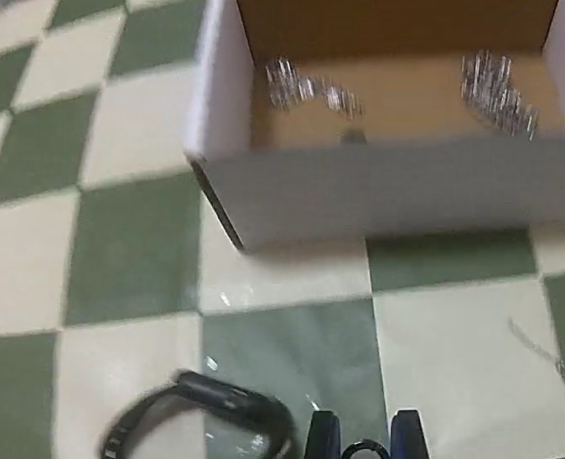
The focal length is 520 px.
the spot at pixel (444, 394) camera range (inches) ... 7.5
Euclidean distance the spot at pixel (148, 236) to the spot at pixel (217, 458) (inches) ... 4.4
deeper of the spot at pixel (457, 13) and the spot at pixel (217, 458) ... spot at pixel (457, 13)
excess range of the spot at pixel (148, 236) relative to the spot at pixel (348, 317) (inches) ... 1.4
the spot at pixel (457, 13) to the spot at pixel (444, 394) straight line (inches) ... 7.6
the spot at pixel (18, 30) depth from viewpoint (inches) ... 14.7
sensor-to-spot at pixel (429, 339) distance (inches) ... 7.9
